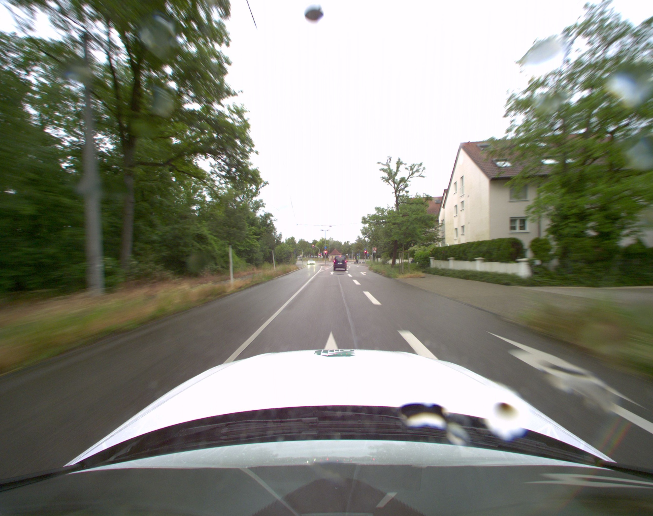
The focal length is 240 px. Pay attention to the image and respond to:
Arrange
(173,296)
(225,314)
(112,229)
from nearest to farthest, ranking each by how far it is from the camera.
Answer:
(225,314) → (173,296) → (112,229)

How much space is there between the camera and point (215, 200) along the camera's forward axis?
16399mm

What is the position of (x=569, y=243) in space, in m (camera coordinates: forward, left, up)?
(12.31, -12.01, 0.66)

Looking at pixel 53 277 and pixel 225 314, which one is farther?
pixel 53 277

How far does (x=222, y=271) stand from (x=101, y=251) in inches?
489

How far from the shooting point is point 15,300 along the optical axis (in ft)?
33.1

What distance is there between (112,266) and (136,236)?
500 centimetres

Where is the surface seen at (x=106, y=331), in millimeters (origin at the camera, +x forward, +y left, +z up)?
(5307, 4873, -1604)

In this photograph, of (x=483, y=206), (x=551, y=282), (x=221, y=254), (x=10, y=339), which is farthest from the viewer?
(x=221, y=254)

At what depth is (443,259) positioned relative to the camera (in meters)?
21.9

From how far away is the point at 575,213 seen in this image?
43.5 ft

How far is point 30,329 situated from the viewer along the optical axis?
4.34 metres

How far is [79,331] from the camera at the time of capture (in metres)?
4.83

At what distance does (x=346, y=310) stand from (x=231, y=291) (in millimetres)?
7141

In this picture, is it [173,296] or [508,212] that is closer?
[173,296]

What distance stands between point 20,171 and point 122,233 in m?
12.6

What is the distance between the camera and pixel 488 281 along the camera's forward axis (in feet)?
45.6

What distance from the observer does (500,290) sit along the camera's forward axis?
10322 mm

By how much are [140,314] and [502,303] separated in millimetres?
10594

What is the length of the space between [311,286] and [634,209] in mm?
17342

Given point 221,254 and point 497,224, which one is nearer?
point 497,224

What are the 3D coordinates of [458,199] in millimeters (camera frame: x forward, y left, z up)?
(28026, -14572, 6449)

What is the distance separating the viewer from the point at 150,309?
7.33 meters
